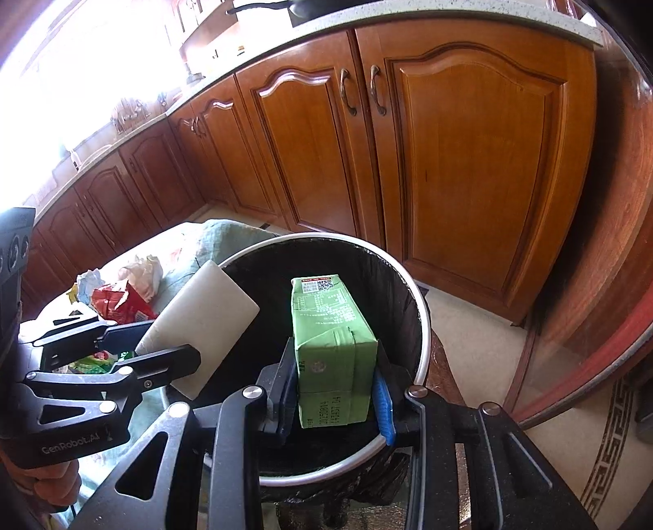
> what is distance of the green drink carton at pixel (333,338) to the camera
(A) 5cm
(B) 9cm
B
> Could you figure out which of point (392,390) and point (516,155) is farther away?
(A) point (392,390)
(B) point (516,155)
B
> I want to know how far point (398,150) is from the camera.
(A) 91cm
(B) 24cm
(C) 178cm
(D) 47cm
D
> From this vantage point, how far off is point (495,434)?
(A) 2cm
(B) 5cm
B
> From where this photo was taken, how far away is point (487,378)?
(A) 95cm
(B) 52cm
B
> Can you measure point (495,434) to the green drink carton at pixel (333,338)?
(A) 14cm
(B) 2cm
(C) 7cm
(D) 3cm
C
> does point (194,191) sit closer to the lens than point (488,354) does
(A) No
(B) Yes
A
